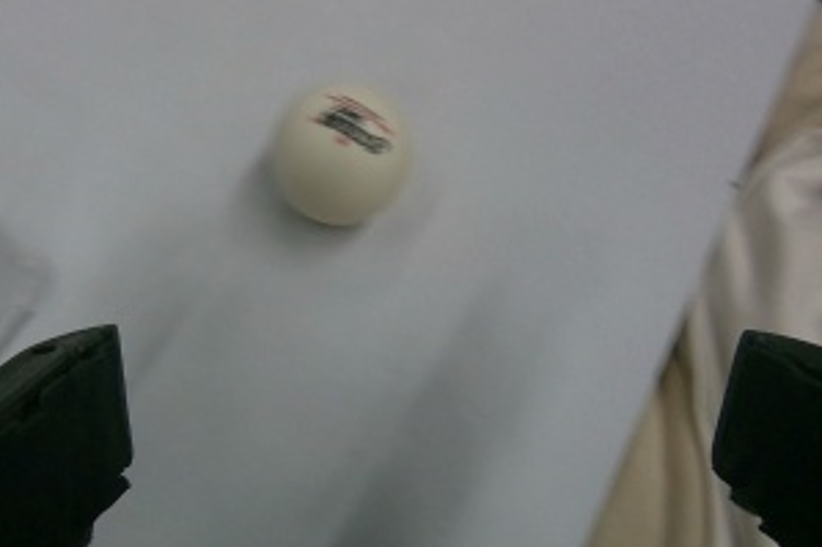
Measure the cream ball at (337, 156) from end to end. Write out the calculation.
True size ~ 3.9 cm
Edges: (270, 156), (411, 156)
Apparent size = 411 - 270 = 141 px
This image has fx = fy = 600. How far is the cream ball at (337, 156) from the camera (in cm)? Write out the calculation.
Distance = focal length * true size / apparent size = 600 * 3.9 / 141 = 16.6 cm
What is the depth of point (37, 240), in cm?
17.9
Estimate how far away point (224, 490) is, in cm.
16.6
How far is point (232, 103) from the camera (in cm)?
19.8
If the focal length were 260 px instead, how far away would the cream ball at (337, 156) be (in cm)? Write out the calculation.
Distance = focal length * true size / apparent size = 260 * 3.9 / 141 = 7.2 cm
